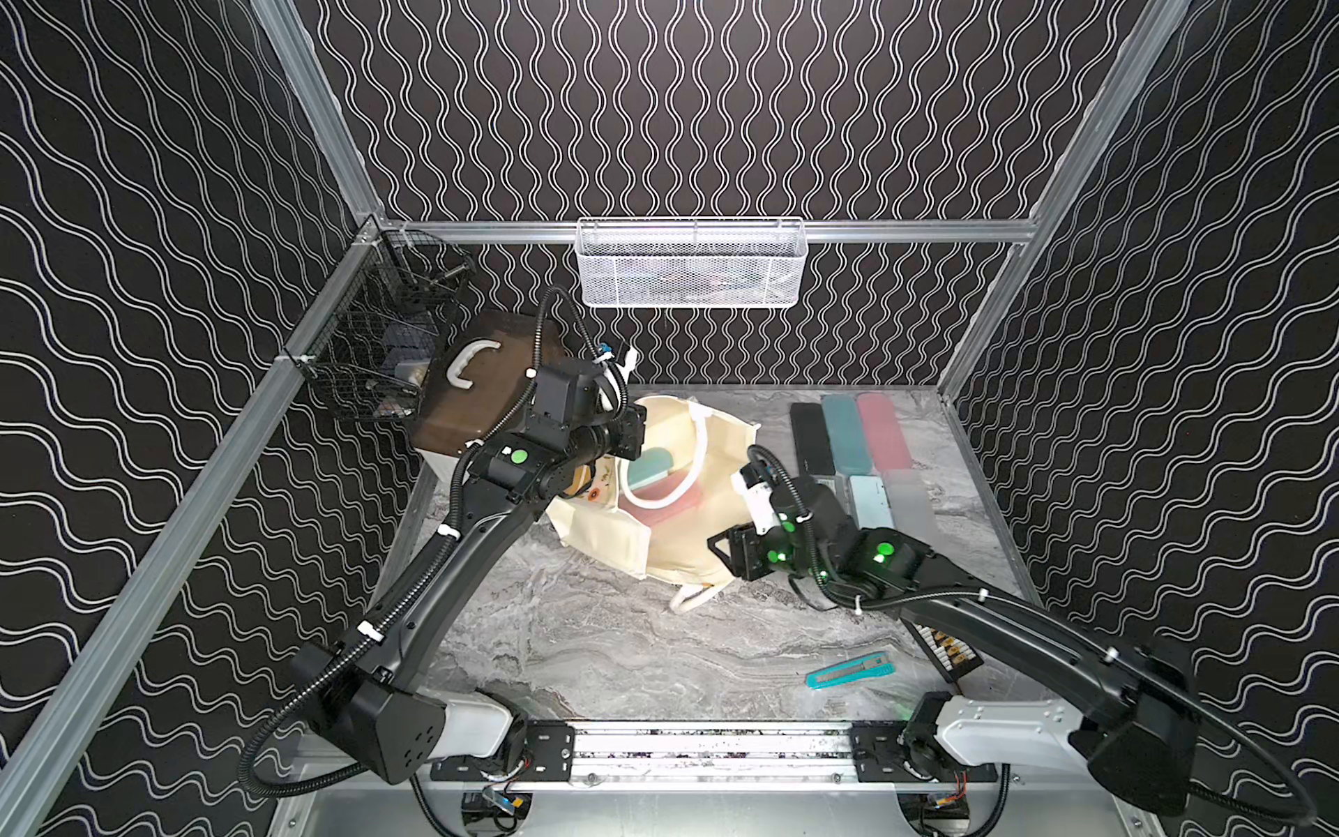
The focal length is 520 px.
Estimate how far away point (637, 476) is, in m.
0.97
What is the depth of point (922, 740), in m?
0.66
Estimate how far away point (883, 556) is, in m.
0.54
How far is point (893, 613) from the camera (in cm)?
52.9
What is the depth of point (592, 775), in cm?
74.2
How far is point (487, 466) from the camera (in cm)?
50.2
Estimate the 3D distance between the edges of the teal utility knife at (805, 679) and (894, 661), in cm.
14.7
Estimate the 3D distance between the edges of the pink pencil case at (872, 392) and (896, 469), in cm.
20.4
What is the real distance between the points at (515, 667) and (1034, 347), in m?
1.08
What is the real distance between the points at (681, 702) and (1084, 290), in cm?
92.5
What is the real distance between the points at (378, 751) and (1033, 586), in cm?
106.9
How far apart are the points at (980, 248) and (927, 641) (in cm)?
73.4
